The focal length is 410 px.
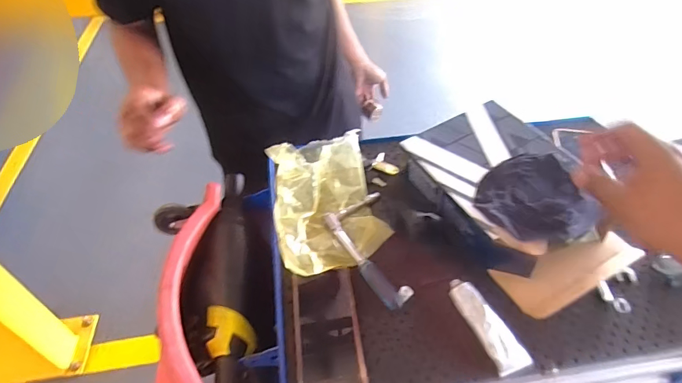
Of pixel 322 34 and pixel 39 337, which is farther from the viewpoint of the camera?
pixel 39 337

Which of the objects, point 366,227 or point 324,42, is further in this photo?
point 324,42

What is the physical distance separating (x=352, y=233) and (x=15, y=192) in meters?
1.804

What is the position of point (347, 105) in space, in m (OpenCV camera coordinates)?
(0.014, -0.202, 0.960)

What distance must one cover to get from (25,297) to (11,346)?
19.0cm

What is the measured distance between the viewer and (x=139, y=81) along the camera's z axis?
2.412ft

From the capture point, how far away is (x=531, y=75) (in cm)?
137.9

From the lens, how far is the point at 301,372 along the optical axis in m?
0.482

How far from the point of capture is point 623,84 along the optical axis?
4.174 ft

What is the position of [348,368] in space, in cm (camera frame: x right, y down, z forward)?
(0.9, 20.9, 48.1)

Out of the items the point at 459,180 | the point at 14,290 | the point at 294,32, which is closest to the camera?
the point at 459,180

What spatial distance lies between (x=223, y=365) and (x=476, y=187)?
16.44 inches

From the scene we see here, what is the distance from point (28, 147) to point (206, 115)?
152.4 cm

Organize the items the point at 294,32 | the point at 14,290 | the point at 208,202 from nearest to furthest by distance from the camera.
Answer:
the point at 208,202 < the point at 294,32 < the point at 14,290

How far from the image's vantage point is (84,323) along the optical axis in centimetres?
140.3

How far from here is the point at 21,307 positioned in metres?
1.307

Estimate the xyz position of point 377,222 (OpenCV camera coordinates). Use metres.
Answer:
(0.055, 0.047, 0.621)

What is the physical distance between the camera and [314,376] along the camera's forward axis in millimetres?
477

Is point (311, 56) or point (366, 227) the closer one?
point (366, 227)

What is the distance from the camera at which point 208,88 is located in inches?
32.38

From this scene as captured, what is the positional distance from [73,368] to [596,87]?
1.939 metres

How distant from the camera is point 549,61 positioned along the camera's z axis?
1397mm

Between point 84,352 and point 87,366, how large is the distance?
0.048m
